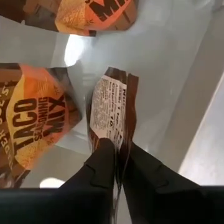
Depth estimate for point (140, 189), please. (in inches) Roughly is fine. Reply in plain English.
The z-distance from the camera to point (140, 189) is 3in.

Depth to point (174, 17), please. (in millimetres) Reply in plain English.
Measured from the camera, point (174, 17) is 173mm away.

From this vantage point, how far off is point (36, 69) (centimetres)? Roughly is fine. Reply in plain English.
Looking through the camera, point (36, 69) is about 13cm away.

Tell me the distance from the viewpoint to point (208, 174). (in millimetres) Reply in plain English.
Relative to the camera, point (208, 174) sits at a depth of 208mm.

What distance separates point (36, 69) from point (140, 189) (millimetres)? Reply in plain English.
The 3D distance between point (36, 69) and point (140, 189) comes to 97mm.

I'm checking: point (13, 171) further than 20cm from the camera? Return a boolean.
False

